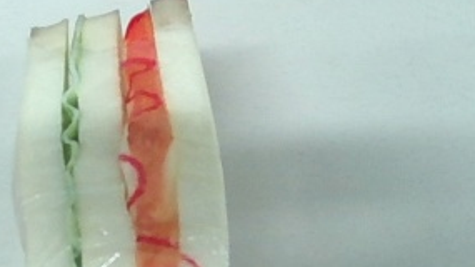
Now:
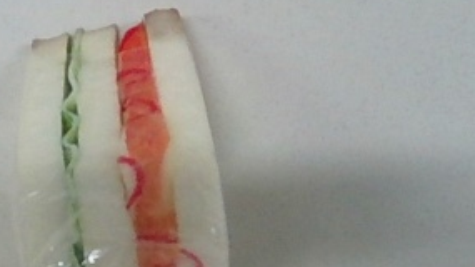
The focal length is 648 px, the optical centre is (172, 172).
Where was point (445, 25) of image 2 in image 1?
out of view
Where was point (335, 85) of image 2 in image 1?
[392, 45]
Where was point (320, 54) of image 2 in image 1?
[383, 19]
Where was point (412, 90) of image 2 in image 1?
[450, 53]
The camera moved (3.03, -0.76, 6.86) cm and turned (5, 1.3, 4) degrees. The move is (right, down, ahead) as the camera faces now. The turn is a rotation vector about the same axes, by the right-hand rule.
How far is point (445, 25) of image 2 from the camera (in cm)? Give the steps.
In image 1: out of view, so can't triangulate
Depth by eye: about 20.8 cm
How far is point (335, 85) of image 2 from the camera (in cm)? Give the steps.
In image 1: (392, 45)
Lens distortion: small
Corrected for the turn = (392, 45) rotated by (-5, -1.3, -4) degrees = (366, 89)
Shift in x = 366 - 335 = 31 px
Pixels from centre = 366 - 172 = 194 px
Depth = (focal length * move right - pixels from centre * move ahead) / shift = (648 * 3.03 - 194 * 6.86) / 31 = (1963.44 - 1330.84) / 31 = 632.6 / 31 = 20.4 cm
